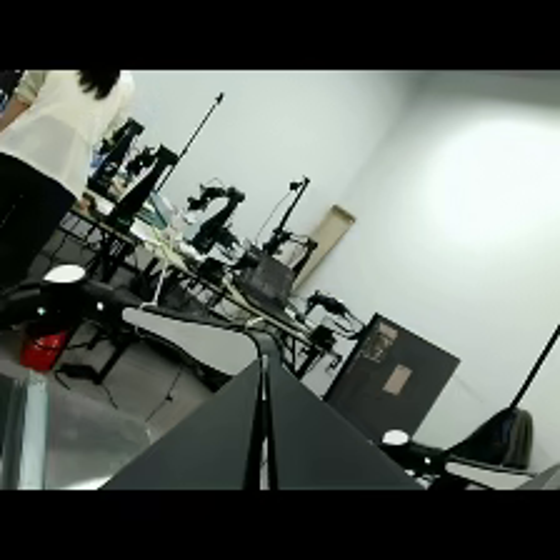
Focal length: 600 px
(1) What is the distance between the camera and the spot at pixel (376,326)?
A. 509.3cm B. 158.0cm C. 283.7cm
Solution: B
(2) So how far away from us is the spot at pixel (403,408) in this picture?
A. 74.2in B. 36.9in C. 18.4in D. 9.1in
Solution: A
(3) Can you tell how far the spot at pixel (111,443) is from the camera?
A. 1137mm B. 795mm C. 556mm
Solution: A
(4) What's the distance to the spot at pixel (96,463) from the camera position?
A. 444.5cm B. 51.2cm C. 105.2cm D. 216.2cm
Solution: C
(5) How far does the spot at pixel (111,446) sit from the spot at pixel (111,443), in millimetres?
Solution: 7mm
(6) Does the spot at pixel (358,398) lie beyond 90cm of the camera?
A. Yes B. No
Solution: A
